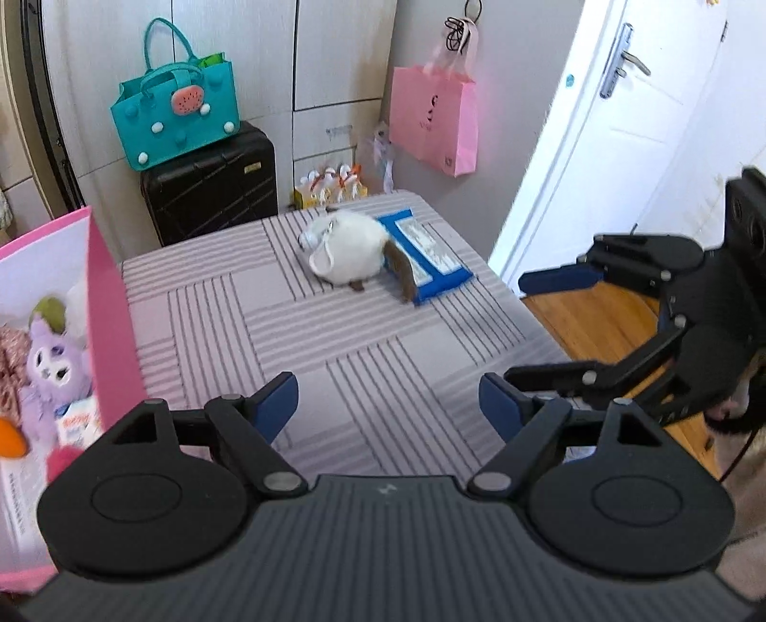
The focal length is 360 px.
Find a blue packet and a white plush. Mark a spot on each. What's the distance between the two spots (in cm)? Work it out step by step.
Blue packet: pixel (437, 268), depth: about 37.9 cm
White plush: pixel (341, 247), depth: about 31.9 cm
Offset across the image: about 9.6 cm
Depth offset = 37.9 - 31.9 = 6.0 cm
Straight-line distance = sqrt(offset across the image^2 + depth offset^2) = sqrt(9.6^2 + 6.0^2) = 11.3 cm
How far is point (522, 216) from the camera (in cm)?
90.4
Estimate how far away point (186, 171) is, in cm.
70.8
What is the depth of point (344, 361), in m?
0.31
